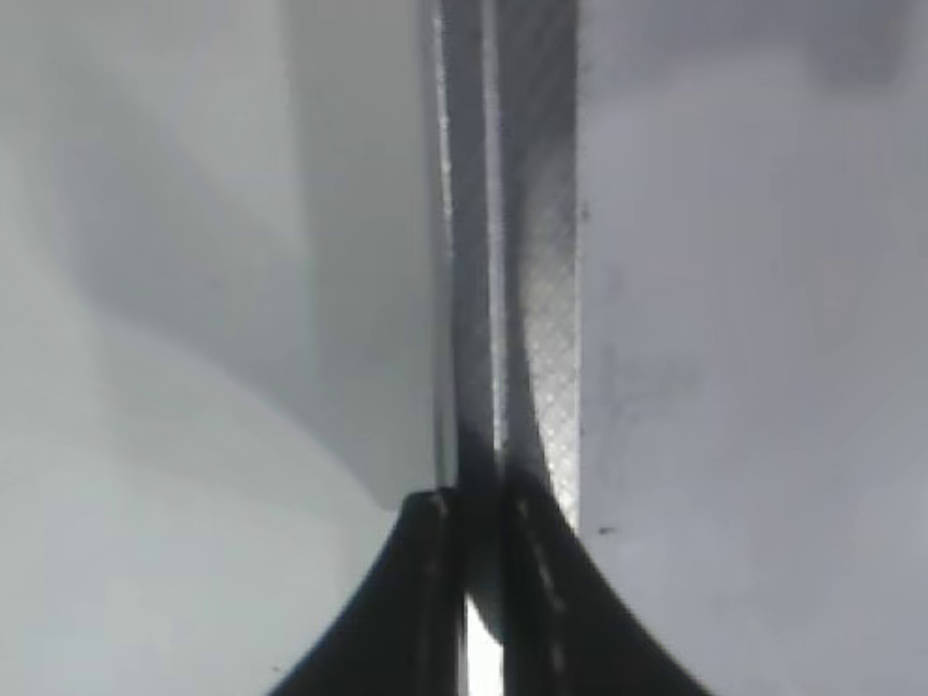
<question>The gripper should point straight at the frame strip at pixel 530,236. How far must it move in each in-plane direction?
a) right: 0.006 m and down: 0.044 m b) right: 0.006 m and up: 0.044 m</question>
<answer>b</answer>
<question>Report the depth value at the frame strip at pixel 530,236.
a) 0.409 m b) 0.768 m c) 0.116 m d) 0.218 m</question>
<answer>c</answer>
